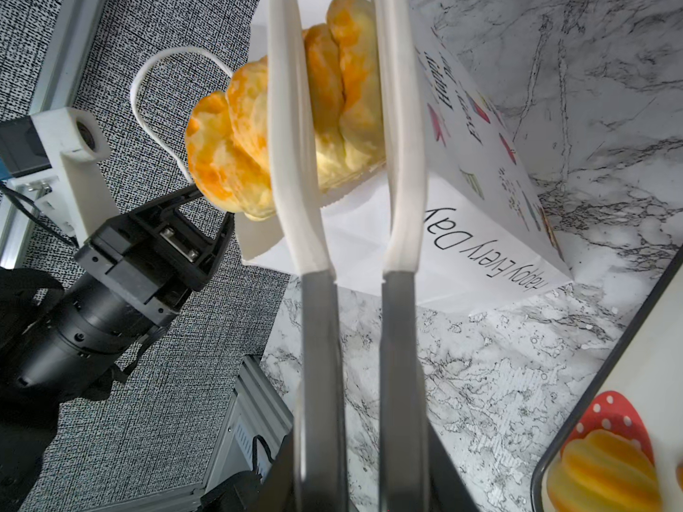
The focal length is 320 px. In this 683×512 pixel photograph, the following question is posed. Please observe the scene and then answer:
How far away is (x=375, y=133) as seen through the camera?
105 mm

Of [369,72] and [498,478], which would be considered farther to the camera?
[498,478]

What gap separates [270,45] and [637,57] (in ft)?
1.25

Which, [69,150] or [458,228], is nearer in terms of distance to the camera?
[458,228]

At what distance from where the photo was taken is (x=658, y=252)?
0.786ft

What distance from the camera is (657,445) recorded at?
22.0cm

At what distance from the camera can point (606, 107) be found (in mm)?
286

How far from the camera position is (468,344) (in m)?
0.34

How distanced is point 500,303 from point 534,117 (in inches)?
8.09

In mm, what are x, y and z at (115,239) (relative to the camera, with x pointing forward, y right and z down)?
(200, -134, -9)

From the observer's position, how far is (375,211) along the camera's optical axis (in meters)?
0.14

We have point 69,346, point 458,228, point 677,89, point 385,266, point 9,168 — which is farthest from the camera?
point 677,89

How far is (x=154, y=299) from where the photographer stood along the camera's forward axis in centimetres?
20.9

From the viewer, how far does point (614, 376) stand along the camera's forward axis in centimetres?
23.9

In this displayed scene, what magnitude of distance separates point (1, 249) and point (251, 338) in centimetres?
40.3

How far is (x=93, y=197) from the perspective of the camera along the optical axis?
0.724 ft

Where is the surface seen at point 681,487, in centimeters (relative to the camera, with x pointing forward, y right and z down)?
(19.7, 22.8, 14.5)

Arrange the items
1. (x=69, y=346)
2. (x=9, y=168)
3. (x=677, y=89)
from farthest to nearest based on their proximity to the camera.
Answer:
(x=677, y=89) → (x=69, y=346) → (x=9, y=168)

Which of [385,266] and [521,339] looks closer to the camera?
[385,266]

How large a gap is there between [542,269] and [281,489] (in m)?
0.24

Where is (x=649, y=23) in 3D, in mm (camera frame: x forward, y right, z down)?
(272, 297, -209)

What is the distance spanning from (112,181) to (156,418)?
16.45 inches

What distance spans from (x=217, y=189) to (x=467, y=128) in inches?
6.07
